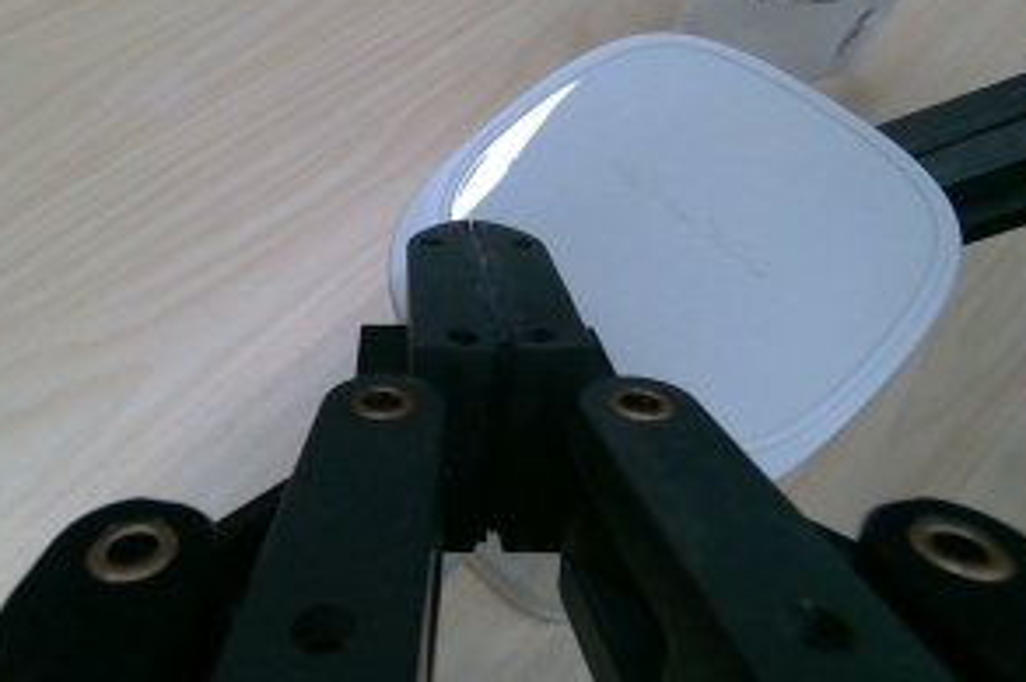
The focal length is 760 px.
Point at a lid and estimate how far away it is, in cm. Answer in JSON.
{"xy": [744, 225], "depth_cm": 11.6}
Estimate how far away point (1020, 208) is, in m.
0.143
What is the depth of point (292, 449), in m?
0.224
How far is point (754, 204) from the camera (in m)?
0.119
